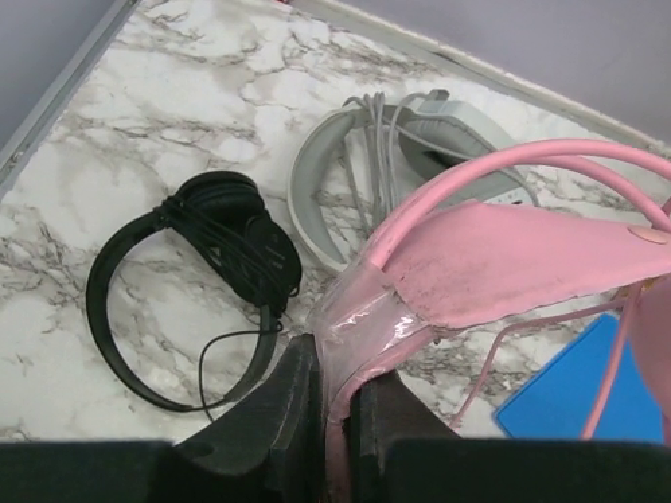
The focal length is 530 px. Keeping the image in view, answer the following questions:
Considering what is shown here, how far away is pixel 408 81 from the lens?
0.56 meters

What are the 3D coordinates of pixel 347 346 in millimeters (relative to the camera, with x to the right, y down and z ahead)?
(3, 21, 114)

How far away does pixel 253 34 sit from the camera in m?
0.56

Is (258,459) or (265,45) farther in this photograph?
(265,45)

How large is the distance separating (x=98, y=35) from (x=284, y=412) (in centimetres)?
56.6

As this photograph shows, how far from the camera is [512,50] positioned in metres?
0.56

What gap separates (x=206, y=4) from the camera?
567 mm

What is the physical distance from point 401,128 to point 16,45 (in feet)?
1.15

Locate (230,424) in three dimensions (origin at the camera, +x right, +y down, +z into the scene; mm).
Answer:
(-17, 28, 84)

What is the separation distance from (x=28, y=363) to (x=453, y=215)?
397 mm

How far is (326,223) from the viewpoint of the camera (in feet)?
1.52

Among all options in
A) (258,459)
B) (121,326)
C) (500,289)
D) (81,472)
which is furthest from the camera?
(121,326)

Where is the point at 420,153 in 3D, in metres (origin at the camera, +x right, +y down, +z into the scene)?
(0.076, -0.087, 0.475)

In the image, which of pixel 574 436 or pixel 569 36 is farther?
pixel 569 36

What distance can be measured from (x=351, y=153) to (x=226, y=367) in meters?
0.23

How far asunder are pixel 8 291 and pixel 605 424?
1.677ft

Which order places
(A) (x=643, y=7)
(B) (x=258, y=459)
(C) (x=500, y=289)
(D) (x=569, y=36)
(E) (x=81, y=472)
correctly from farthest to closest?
(D) (x=569, y=36), (A) (x=643, y=7), (C) (x=500, y=289), (B) (x=258, y=459), (E) (x=81, y=472)

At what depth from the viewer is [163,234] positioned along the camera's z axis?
0.47 metres

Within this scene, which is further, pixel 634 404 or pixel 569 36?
pixel 569 36

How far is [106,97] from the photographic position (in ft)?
1.68

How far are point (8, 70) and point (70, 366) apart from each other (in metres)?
0.28

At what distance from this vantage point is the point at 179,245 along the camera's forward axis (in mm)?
463

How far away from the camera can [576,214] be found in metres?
0.53
